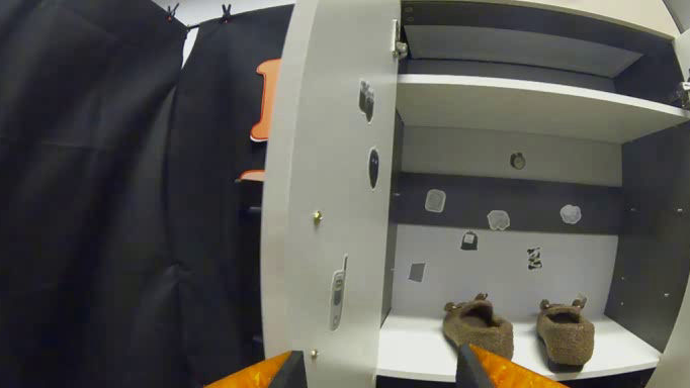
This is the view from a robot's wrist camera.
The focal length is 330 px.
What depth does the camera see pixel 185,200 at?
approximately 90.7 cm
How much distance separates the camera from pixel 516,296?
approximately 58.2 cm
In this picture, how far from the camera is pixel 587,255?
approximately 53.9 cm
Give me the range from the camera to pixel 552,116.
approximately 45.4 cm
In this image, is pixel 247,340 over 60 cm away from the camera? Reply YES or NO.
YES
